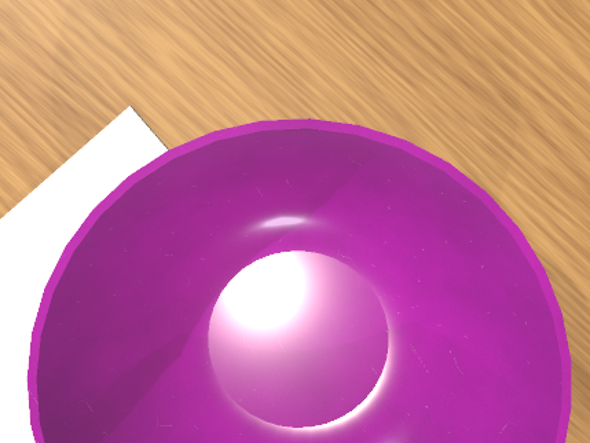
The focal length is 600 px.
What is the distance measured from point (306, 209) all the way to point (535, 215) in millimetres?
91

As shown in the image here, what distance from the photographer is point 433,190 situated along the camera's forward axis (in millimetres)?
195

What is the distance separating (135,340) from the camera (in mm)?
226

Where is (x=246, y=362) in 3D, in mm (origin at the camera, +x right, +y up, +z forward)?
(-19, -55, 240)

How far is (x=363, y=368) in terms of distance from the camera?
0.240 meters

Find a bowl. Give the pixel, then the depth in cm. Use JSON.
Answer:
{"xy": [296, 329], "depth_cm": 23.8}

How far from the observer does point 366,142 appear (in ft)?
0.601

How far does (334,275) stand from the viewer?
0.772 feet

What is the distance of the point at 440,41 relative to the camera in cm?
22.9

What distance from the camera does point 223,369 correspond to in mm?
241

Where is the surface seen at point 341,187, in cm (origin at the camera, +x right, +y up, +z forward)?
(1.7, 1.2, 21.4)

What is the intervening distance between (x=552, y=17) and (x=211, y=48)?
132mm

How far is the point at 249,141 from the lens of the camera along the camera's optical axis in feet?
0.610
